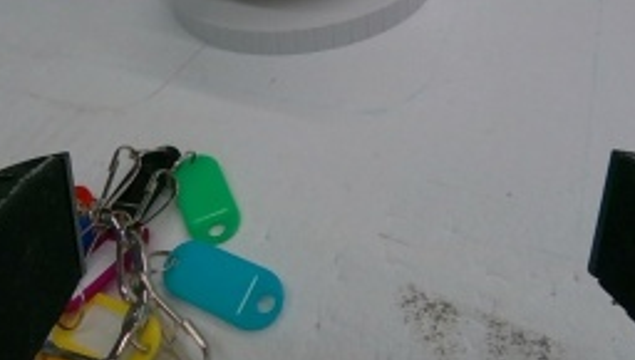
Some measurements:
From the camera's viewpoint, the closer of the spot at x=450, y=1 and the spot at x=298, y=353 is the spot at x=298, y=353.
Of the spot at x=608, y=130 and the spot at x=217, y=6, the one in front from the camera's view is the spot at x=608, y=130.
Seen from the camera, the spot at x=102, y=229 lies at a depth of 20.5 cm.
